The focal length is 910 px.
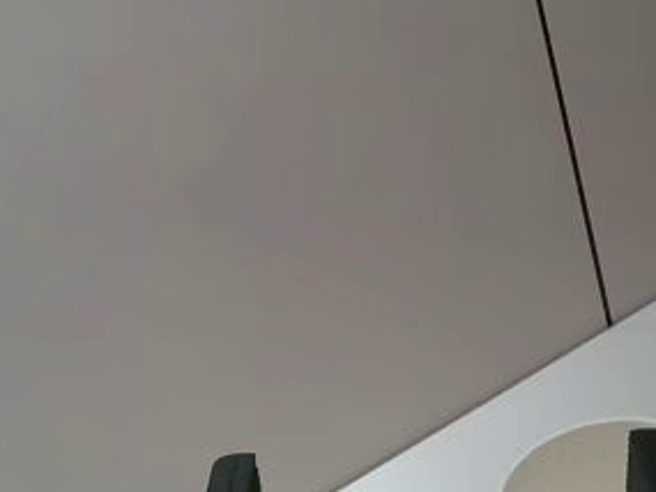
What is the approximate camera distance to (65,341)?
47.3 centimetres

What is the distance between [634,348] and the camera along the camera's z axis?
59.8cm

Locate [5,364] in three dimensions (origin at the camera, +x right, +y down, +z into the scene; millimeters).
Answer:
(-157, 57, 464)

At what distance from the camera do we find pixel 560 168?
1.901ft

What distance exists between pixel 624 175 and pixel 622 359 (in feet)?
0.405

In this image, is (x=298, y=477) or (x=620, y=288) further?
(x=620, y=288)

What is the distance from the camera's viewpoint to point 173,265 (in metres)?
0.487

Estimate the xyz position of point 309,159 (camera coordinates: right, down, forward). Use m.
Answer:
(-0.010, -0.048, 0.504)

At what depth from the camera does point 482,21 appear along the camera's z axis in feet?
1.731

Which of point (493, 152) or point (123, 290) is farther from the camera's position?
point (493, 152)

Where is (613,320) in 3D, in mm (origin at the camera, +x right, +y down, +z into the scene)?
(201, 53, 631)

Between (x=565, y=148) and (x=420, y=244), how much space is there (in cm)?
11.9

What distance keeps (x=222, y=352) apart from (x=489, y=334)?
17.9 centimetres

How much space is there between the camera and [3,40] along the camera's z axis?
424 mm

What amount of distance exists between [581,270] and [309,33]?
0.256 m

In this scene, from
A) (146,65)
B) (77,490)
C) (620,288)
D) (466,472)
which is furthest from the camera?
(620,288)

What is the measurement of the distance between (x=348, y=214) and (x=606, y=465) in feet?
0.688

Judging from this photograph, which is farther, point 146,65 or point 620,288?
point 620,288

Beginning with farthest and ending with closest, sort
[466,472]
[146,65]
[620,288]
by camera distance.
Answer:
[620,288]
[466,472]
[146,65]

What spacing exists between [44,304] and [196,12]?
16.4 centimetres

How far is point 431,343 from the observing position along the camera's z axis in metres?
0.571

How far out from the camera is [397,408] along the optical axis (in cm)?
57.2

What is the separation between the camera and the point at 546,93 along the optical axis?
560 mm
